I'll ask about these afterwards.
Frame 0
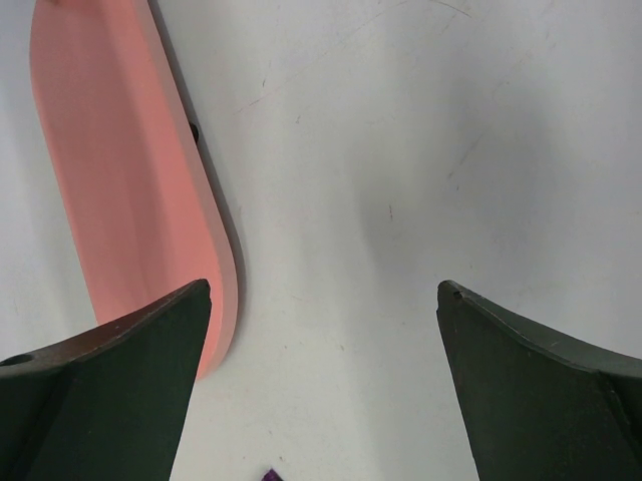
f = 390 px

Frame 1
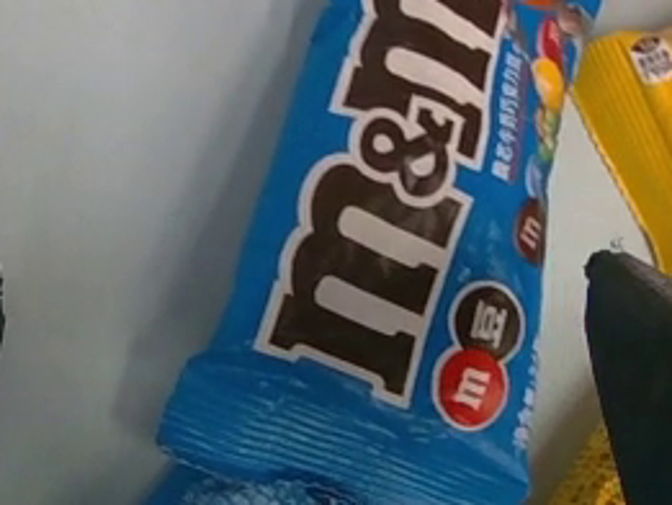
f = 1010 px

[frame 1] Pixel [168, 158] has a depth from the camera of 17 centimetres.
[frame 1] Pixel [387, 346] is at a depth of 16 centimetres.
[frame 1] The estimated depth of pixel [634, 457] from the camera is 13 centimetres.
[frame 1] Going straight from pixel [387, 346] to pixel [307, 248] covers 2 centimetres.
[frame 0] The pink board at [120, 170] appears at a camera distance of 32 centimetres.
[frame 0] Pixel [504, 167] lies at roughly 19 centimetres from the camera.
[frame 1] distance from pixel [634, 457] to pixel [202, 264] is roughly 7 centimetres
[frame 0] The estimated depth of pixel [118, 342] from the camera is 9 centimetres.
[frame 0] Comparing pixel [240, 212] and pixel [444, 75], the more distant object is pixel [240, 212].
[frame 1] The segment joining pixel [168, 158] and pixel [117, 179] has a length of 1 centimetre.
